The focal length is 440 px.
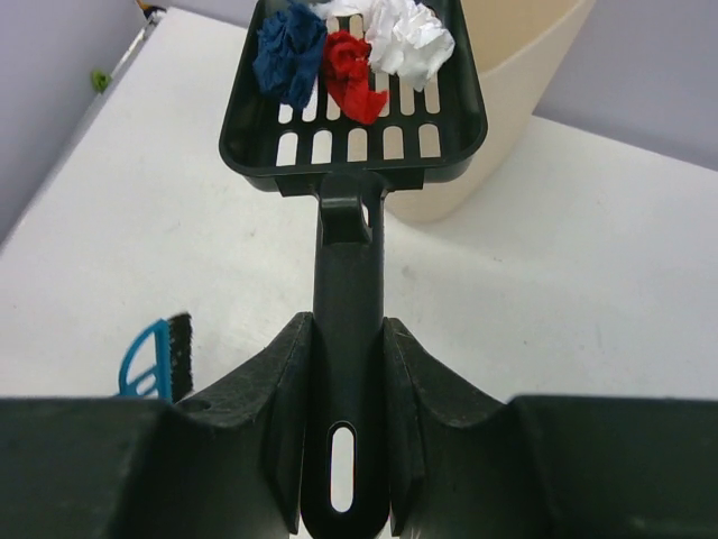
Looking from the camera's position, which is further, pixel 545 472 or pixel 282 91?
pixel 282 91

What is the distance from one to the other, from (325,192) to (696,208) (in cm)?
56.1

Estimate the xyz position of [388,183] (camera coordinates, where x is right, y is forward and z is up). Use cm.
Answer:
(1.2, 16.0, 3.1)

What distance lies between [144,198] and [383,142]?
0.470 meters

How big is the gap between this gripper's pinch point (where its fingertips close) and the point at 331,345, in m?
0.025

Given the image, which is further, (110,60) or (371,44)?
(110,60)

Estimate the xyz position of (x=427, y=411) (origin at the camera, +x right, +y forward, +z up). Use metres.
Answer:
(0.011, 0.068, -0.022)

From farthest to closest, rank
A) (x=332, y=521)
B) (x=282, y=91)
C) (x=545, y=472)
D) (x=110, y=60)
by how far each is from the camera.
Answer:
(x=110, y=60) > (x=282, y=91) > (x=332, y=521) > (x=545, y=472)

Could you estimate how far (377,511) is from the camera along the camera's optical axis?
0.353 feet

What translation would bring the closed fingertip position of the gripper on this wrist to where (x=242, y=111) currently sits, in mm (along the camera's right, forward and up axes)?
(-44, 31, 83)

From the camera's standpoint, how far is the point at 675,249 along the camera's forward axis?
49.8 cm

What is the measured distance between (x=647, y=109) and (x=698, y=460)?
1.935 ft

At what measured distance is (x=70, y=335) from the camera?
512 millimetres

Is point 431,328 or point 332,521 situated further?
point 431,328

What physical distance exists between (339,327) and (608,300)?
1.502ft

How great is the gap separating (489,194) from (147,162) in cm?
44.1

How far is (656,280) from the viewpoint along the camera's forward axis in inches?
19.26

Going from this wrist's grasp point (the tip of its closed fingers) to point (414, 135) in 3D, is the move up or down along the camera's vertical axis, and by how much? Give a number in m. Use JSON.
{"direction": "up", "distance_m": 0.075}

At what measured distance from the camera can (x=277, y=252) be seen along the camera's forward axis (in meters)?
0.528

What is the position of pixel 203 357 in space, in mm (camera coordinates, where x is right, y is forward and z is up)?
(-172, 495, -101)

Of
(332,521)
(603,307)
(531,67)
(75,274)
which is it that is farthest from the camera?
(75,274)

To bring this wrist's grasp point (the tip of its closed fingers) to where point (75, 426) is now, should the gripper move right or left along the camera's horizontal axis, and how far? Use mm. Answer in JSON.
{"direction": "left", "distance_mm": 18}

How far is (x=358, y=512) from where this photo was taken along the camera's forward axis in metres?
0.107

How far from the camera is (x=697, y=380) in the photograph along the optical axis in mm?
455

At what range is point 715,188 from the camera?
0.517m

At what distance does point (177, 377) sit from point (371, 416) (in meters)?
0.335

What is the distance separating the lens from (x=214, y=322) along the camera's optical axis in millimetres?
506
